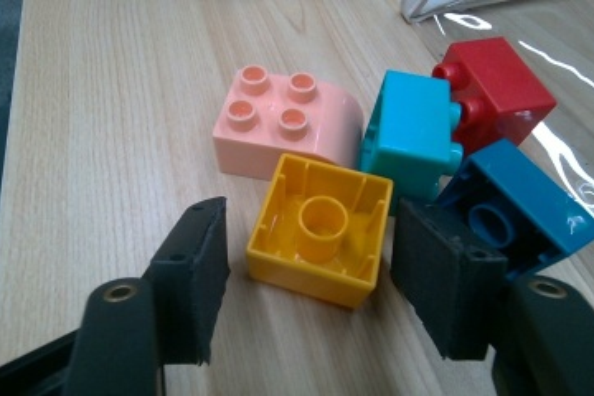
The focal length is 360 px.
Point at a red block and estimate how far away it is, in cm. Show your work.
Pixel: (499, 88)
Endpoints: (447, 50), (522, 140)
Apparent size = √((522 - 447)² + (140 - 50)²) = 117 px
Real size ≈ 3.7 cm
Depth = focal length × real size / apparent size = 360 × 3.7 / 117 = 11.4 cm
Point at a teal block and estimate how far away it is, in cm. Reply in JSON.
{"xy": [411, 137], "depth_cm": 9.5}
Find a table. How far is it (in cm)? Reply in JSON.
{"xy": [113, 149], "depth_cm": 13.1}
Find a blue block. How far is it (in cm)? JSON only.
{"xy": [523, 205], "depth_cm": 8.5}
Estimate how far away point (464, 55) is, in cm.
11.2
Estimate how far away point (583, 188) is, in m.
0.125
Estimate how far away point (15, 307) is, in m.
0.102
